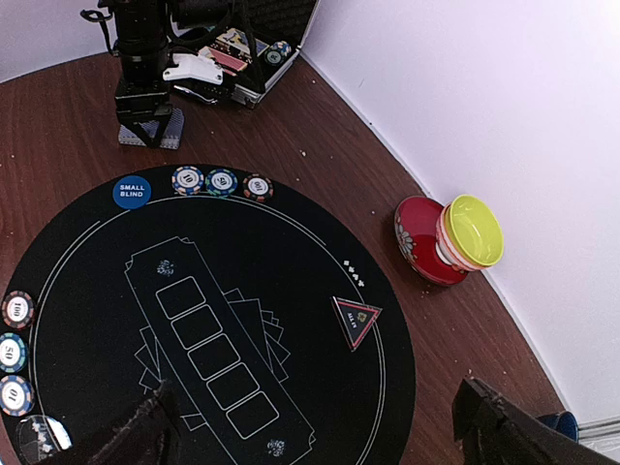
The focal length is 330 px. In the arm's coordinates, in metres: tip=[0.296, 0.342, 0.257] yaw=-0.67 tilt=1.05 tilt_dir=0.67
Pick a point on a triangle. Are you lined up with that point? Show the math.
Triangle: pixel (356, 317)
Going straight down, the gripper lands at: (227, 414)
Offset right in the image ≈ 0.141 m
Offset up in the image ≈ 0.120 m
Image right, in the arm's axes = (cos(yaw), sin(yaw)) = (cos(-0.67), sin(-0.67)) = (0.784, -0.621)
Image up, in the arm's axes = (-sin(yaw), cos(yaw)) = (0.621, 0.784)
Move = offset right · image right + offset up · image up = 0.141 · (0.784, -0.621) + 0.120 · (0.621, 0.784) = (0.185, 0.007) m
Goal = tip + move = (0.296, 0.342) + (0.185, 0.007) = (0.481, 0.349) m
Distance to move = √(0.185² + 0.007²) = 0.185 m
Lined up (within 0.02 m)? 0.185 ≥ 0.02, so no
